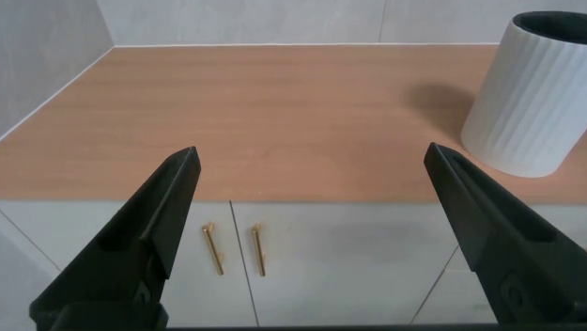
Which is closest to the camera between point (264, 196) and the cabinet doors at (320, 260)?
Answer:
Point (264, 196)
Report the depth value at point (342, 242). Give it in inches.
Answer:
Roughly 21.1 inches
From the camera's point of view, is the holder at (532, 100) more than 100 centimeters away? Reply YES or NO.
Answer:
NO
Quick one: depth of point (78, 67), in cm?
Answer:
Roughly 74.8 centimeters
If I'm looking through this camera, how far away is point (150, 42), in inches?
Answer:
Roughly 35.0 inches
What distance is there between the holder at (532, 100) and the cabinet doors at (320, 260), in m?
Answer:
Roughly 0.415 meters
